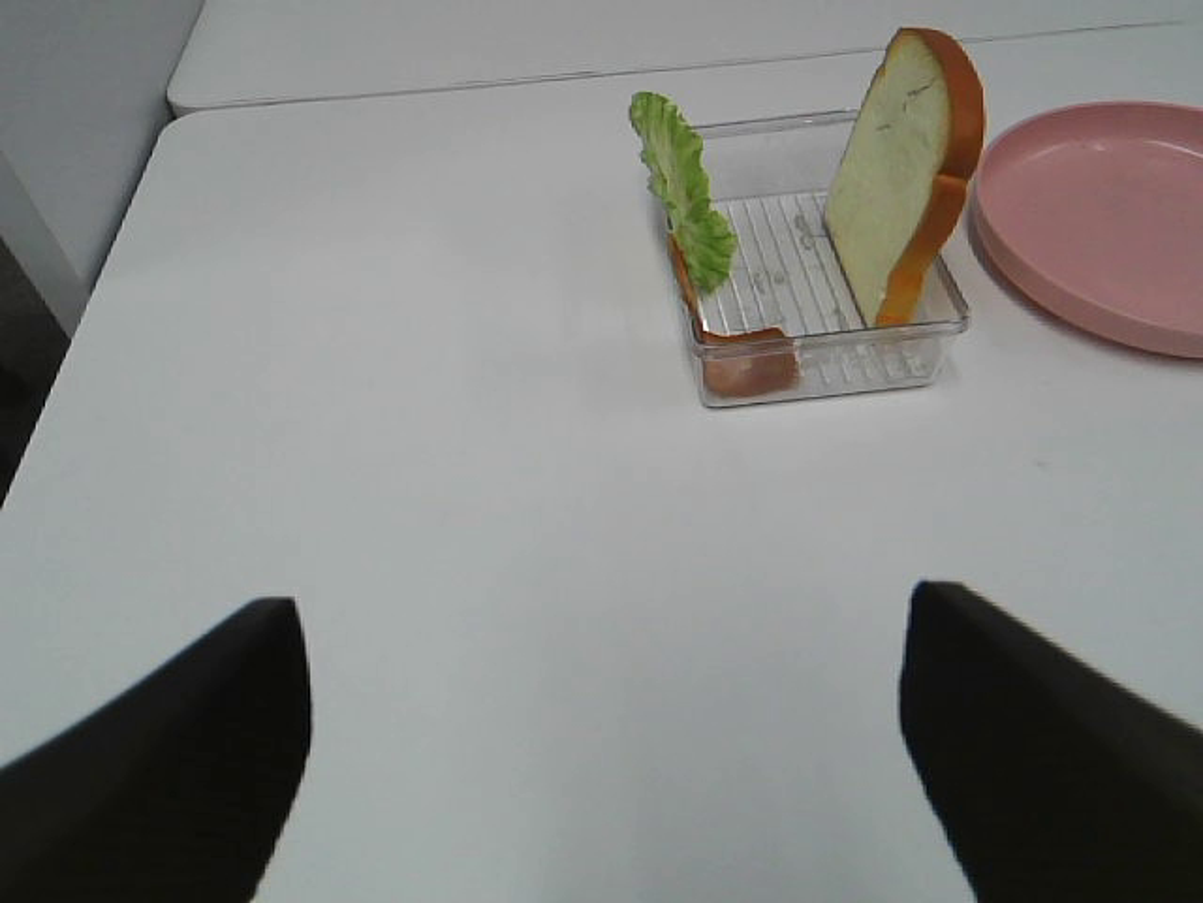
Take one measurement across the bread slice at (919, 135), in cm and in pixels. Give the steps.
Real size: about 13.7 cm
Edges: (857, 301), (955, 41)
Apparent size = sqrt((955 - 857)^2 + (301 - 41)^2) = 278 px
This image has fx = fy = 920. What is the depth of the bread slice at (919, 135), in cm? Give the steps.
Distance from the camera = focal length * real size / apparent size = 920 * 13.7 / 278 = 45.3 cm
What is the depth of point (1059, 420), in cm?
46.2
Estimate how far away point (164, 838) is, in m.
0.084
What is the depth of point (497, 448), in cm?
46.7
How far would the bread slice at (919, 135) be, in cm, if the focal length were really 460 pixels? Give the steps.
Distance from the camera = focal length * real size / apparent size = 460 * 13.7 / 278 = 22.7 cm
